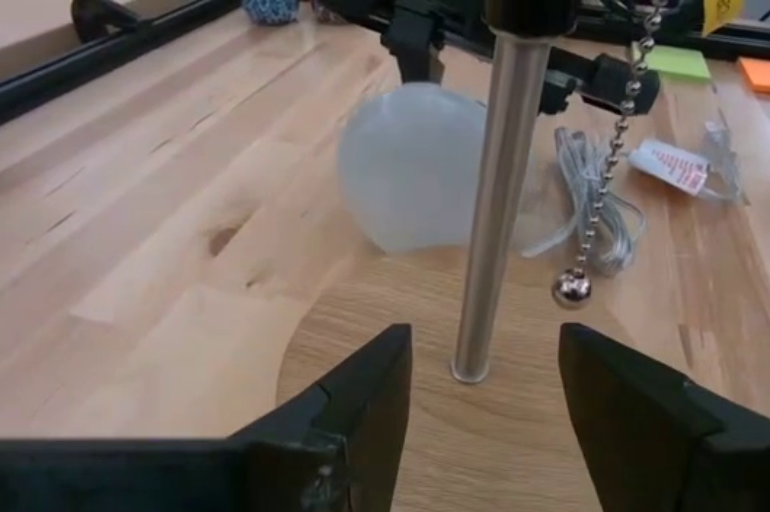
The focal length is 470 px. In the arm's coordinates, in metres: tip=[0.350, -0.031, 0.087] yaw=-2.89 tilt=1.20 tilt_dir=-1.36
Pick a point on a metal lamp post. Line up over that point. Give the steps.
Metal lamp post: pixel (499, 189)
Where the gripper would land: (454, 492)
Gap right in the image ≈ 0.003 m
Gap up in the image ≈ 0.040 m
Image right, in the arm's axes = (cos(yaw), sin(yaw)) = (cos(-2.89), sin(-2.89)) = (-0.969, -0.249)
Image up, in the arm's axes = (-sin(yaw), cos(yaw)) = (0.249, -0.969)
Move = gap right × image right + gap up × image up = 0.003 × (-0.969, -0.249) + 0.040 × (0.249, -0.969) = (0.007, -0.040) m
New position = tip + move = (0.350, -0.031) + (0.007, -0.040) = (0.357, -0.071) m
Distance to move = √(0.007² + (-0.040)²) = 0.041 m
Already lined up (within 0.02 m)? 0.041 ≥ 0.02, so no
